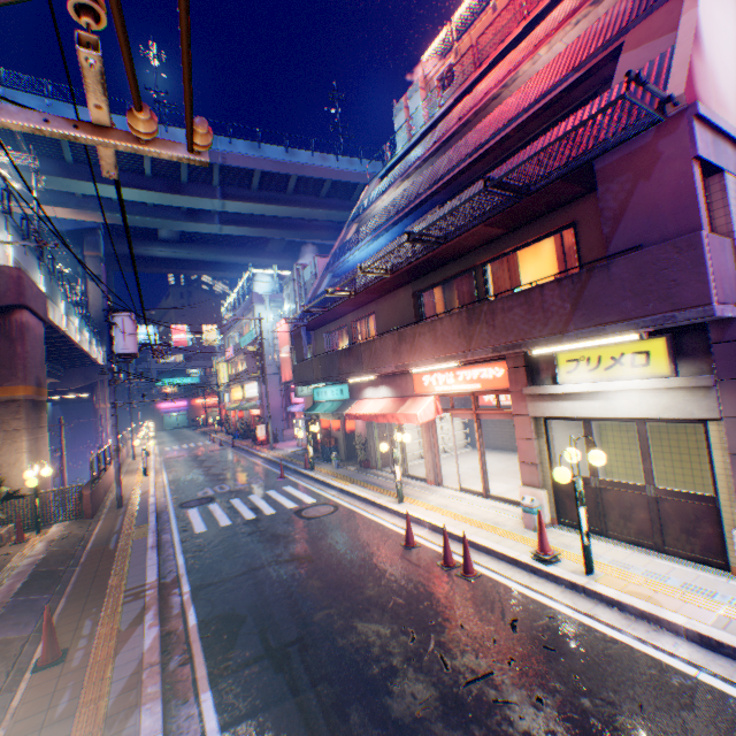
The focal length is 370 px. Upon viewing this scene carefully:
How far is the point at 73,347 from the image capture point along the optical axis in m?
29.9

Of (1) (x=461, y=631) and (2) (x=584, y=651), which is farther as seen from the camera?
(1) (x=461, y=631)

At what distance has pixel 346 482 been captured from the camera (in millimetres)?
14859

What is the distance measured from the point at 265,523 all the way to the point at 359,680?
7.38 metres

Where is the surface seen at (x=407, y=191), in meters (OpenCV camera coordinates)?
(1.66, -7.37, 15.37)

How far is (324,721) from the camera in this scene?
4.41 meters

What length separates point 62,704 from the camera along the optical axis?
15.9ft

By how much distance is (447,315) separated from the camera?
9734mm

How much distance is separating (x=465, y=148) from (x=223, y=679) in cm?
1449

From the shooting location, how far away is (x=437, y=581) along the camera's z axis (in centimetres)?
723

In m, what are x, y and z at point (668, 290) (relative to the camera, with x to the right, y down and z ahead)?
(4.58, -1.18, 5.60)

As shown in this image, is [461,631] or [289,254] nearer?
[461,631]

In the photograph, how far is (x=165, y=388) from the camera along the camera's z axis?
71.9 m

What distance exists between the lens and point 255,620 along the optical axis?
21.6ft

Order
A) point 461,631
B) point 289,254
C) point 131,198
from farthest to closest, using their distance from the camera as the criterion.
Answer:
point 289,254 > point 131,198 > point 461,631

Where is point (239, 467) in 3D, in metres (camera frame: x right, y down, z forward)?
(-7.69, 5.97, 22.08)

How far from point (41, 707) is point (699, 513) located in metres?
10.3

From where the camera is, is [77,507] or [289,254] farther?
[289,254]

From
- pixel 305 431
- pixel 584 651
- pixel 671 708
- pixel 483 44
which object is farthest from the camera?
pixel 305 431

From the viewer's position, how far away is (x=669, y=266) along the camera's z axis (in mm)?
5566

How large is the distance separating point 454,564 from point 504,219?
780 centimetres

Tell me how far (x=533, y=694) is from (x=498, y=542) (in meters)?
3.77

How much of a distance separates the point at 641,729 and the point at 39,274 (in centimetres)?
2558
